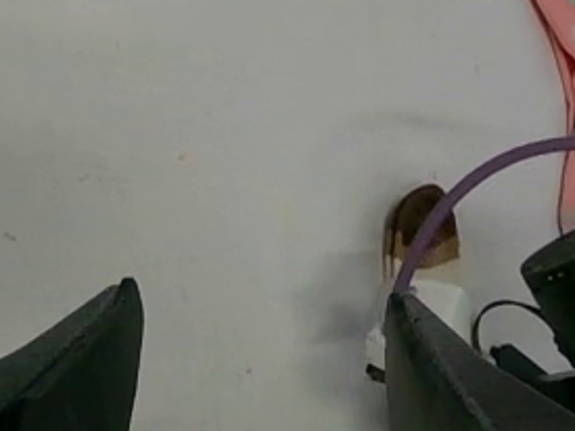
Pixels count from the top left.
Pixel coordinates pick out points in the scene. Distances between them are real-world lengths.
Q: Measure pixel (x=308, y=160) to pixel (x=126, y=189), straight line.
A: About 0.131 metres.
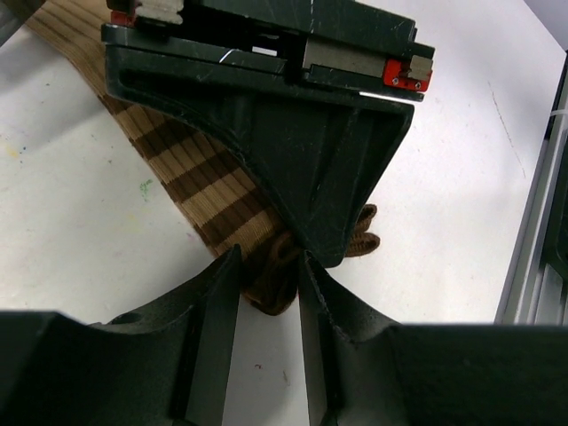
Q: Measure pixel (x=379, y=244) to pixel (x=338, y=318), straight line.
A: About 0.131 metres.
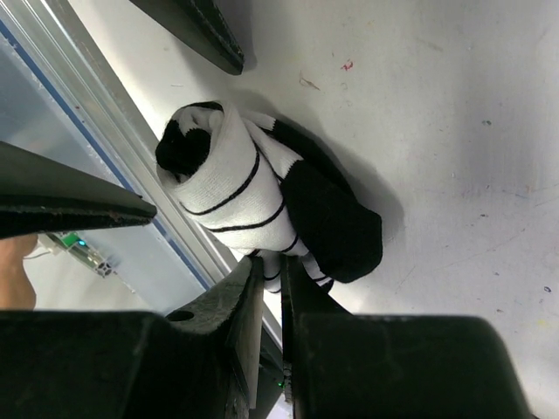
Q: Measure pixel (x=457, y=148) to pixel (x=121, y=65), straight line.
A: About 0.143 metres.
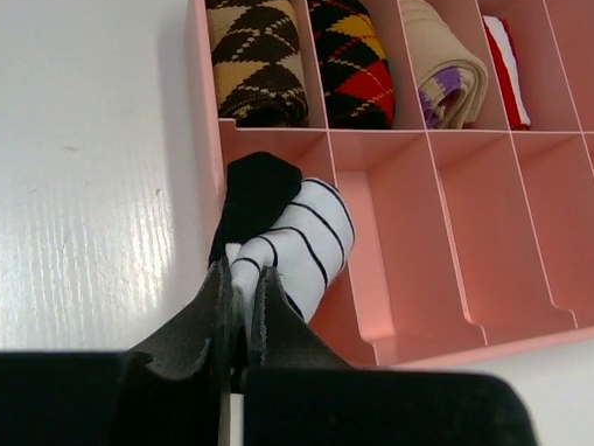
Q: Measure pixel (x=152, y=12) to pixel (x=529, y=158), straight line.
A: About 0.270 metres.
